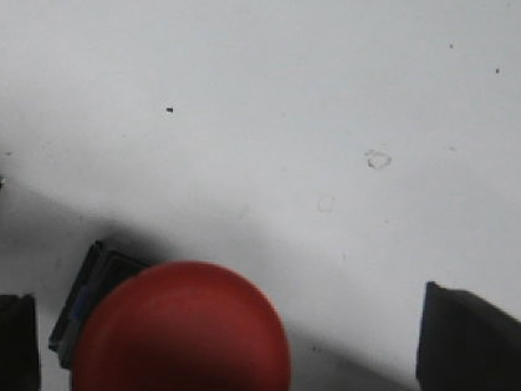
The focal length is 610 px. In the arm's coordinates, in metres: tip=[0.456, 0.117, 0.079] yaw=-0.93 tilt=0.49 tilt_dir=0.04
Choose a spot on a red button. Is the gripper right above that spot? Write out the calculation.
Red button: pixel (182, 365)
Going straight down, the gripper lands at: (226, 368)
Error right in the image ≈ -0.011 m
Error up in the image ≈ 0.003 m
Image right, in the arm's axes = (cos(yaw), sin(yaw)) = (cos(-0.93), sin(-0.93)) = (0.598, -0.802)
Image up, in the arm's axes = (-sin(yaw), cos(yaw)) = (0.802, 0.598)
Move = error right × image right + error up × image up = -0.011 × (0.598, -0.802) + 0.003 × (0.802, 0.598) = (-0.004, 0.011) m
New position = tip + move = (0.456, 0.117) + (-0.004, 0.011) = (0.452, 0.128) m
Length of the move = √((-0.004)² + 0.011²) = 0.012 m
Lined up (within 0.02 m)? 0.012 < 0.02, so yes
